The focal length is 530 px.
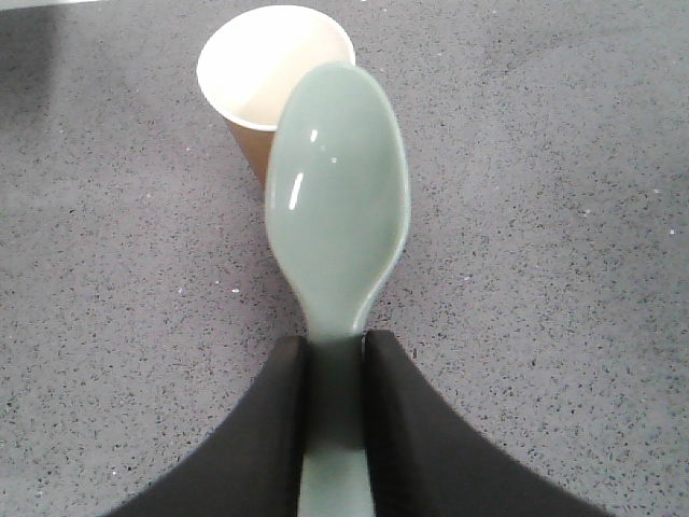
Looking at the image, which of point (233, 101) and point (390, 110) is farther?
point (233, 101)

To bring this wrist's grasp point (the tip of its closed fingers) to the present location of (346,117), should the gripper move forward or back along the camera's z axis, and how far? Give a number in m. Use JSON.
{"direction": "forward", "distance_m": 0.026}

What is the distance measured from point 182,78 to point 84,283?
0.200m

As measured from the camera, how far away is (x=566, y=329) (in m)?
0.357

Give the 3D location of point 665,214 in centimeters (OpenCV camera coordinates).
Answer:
(24.1, -1.5, 38.8)

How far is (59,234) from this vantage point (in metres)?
0.415

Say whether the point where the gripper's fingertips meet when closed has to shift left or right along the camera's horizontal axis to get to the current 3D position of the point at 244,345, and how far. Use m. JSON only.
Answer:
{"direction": "left", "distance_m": 0.061}

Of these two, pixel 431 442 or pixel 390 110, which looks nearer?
pixel 431 442

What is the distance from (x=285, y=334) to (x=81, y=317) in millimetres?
150

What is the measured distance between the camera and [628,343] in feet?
1.150

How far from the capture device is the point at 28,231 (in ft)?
1.373

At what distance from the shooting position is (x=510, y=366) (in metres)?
0.349

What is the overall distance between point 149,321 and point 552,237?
0.296 m

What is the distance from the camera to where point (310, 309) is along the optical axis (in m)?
0.121

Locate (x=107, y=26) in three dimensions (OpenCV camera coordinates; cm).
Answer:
(-21.5, -19.9, 50.8)

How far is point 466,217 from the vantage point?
0.398 metres

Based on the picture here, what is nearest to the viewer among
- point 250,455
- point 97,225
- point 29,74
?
point 250,455

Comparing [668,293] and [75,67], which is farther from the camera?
[75,67]

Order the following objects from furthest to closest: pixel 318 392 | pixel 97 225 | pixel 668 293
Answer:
pixel 97 225 > pixel 668 293 > pixel 318 392

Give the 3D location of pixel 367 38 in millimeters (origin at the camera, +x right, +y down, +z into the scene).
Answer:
(31, -178, 481)

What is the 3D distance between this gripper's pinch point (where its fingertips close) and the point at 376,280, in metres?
0.022

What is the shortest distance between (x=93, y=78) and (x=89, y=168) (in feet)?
0.321

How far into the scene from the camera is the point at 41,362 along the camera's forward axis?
37.2 centimetres

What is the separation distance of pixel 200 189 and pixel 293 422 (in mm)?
362

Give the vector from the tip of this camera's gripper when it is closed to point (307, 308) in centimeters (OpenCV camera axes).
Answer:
(-0.6, -1.3, 0.1)

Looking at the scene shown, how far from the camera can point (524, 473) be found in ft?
0.221

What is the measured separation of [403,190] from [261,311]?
0.259m
